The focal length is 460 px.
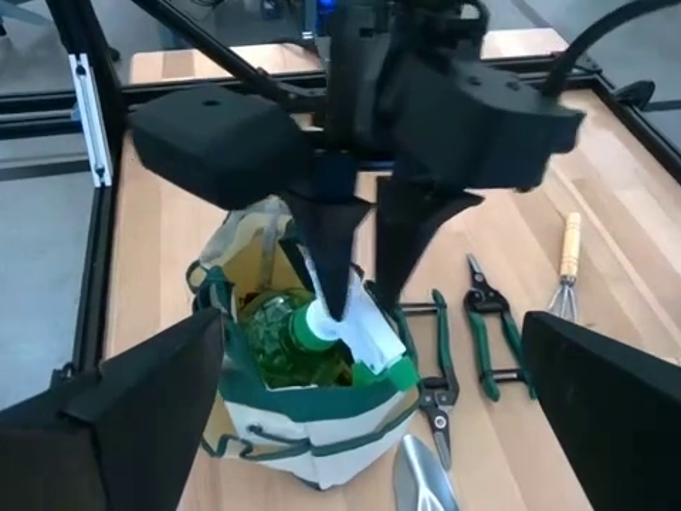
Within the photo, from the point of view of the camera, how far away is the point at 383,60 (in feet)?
0.60

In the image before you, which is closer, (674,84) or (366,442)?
(366,442)

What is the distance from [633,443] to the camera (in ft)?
0.24

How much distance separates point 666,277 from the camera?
0.52 metres

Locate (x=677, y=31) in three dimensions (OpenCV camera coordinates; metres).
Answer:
(1.955, -1.297, 2.668)

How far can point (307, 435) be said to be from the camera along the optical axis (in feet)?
0.91

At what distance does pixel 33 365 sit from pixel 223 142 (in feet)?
4.66

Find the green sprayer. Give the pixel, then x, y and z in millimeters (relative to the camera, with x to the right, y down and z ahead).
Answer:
(308, 325), at (-20, 43, 284)

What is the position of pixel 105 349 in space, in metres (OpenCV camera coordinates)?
(-0.221, 0.089, 0.429)

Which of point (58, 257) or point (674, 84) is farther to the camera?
point (674, 84)

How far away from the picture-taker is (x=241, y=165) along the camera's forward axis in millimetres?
155

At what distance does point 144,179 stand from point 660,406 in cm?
58.3

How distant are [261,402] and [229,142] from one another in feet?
0.54

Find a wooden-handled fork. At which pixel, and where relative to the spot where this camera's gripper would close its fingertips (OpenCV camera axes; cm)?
(569, 263), offset (24.1, -0.9, 39.5)

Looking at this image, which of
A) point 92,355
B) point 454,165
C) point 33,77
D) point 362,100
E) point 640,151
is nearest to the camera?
point 454,165

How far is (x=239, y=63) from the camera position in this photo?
0.58 m

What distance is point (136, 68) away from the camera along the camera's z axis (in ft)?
2.28

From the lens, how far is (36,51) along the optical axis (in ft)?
6.96

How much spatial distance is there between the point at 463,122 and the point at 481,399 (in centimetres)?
32.7
